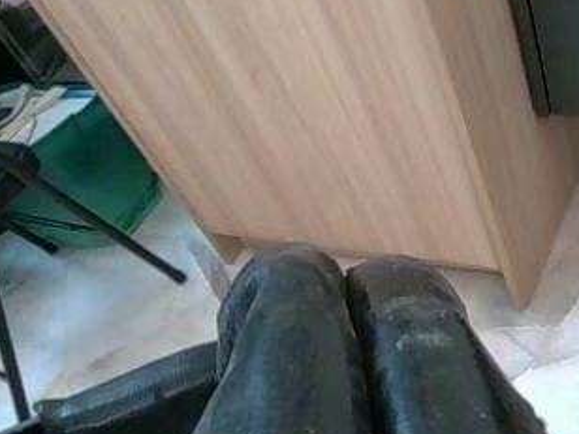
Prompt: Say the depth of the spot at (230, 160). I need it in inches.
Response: Maybe 45.6 inches.

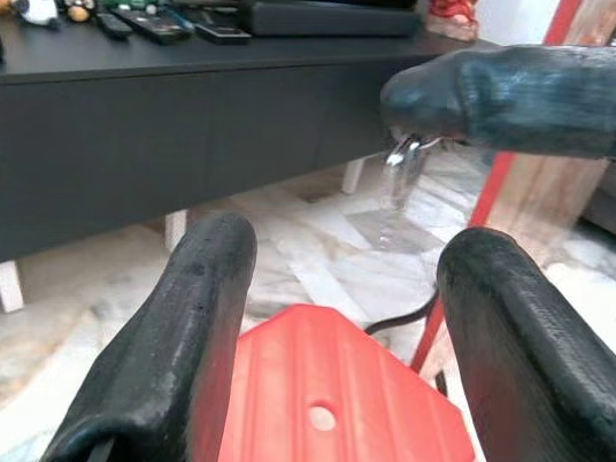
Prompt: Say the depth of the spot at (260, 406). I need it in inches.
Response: Maybe 18.3 inches.

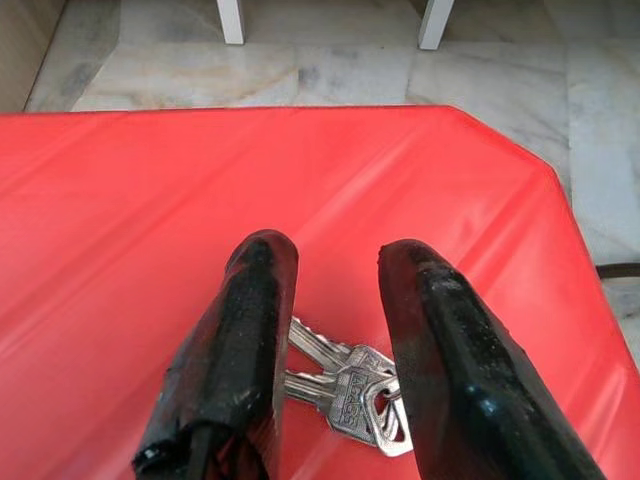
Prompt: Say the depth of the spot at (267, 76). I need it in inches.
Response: Maybe 31.2 inches.

